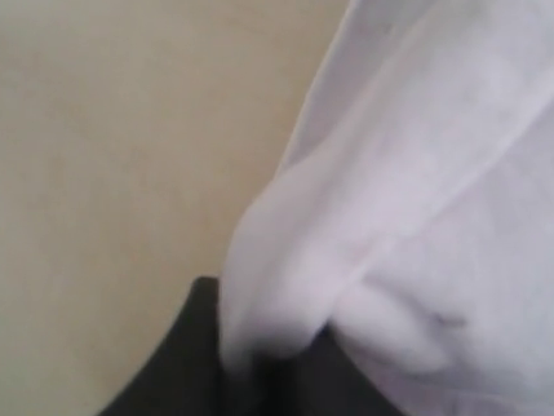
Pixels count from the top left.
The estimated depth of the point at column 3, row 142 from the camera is 18.2 inches.
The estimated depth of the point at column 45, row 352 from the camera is 14.5 inches.
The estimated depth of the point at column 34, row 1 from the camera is 18.8 inches.
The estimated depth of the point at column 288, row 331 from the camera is 3.8 inches.
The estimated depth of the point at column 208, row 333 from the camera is 3.7 inches.
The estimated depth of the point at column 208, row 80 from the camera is 12.4 inches.
